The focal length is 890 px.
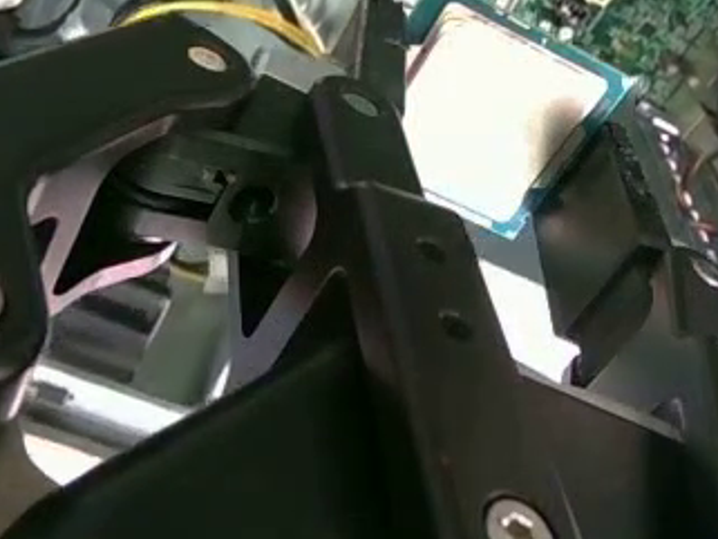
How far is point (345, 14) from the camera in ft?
1.11

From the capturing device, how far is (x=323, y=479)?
71mm

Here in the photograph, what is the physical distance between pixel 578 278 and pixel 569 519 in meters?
0.07

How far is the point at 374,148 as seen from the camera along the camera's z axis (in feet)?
0.34

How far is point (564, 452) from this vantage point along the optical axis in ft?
0.27

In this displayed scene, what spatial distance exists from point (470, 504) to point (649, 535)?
0.02 m

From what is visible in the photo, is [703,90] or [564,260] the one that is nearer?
[564,260]

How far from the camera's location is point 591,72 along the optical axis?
14.0 centimetres

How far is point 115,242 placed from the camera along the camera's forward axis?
0.10 metres

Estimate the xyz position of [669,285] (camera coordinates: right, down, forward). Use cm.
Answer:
(4.1, 0.2, 11.4)

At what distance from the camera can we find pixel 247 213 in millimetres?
111

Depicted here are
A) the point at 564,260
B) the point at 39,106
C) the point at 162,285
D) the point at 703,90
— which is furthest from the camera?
the point at 703,90

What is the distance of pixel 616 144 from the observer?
0.463 ft

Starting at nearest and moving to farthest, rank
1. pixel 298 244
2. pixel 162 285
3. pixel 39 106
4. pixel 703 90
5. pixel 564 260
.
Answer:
pixel 39 106, pixel 298 244, pixel 564 260, pixel 162 285, pixel 703 90

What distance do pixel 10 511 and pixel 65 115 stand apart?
0.04 meters

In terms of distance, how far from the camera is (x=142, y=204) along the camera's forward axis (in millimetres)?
106

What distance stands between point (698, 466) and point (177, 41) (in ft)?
0.24

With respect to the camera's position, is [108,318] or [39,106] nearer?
[39,106]

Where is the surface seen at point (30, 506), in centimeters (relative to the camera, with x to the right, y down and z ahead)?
(-2.3, 1.6, 6.5)

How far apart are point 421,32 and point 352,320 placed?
6.8 centimetres

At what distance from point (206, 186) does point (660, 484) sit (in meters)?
0.06

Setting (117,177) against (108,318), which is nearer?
(117,177)

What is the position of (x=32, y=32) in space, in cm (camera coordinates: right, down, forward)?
(-13.0, -9.5, 35.1)
